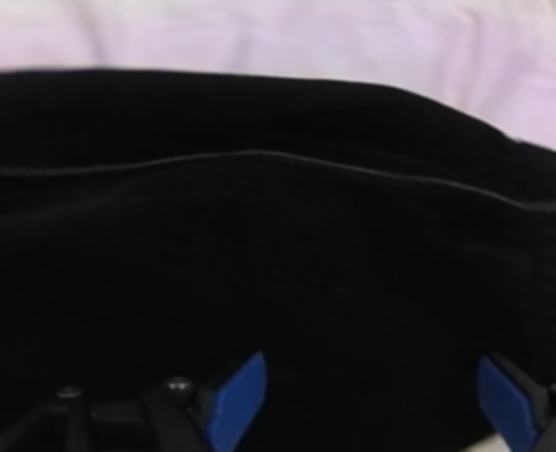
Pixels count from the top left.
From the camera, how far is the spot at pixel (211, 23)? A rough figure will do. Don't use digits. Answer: thirty centimetres
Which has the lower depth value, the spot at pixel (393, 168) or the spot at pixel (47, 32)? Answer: the spot at pixel (393, 168)
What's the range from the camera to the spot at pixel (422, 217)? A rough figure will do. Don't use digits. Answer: twenty-three centimetres
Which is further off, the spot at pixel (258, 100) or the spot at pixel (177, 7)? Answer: the spot at pixel (177, 7)
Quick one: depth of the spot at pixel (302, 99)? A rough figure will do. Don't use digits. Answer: twenty-four centimetres
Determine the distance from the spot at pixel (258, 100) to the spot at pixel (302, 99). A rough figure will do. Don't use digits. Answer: two centimetres
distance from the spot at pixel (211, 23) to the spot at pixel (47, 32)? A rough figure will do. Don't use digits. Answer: eleven centimetres
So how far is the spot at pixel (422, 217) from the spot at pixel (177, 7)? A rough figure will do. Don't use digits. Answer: twenty-one centimetres
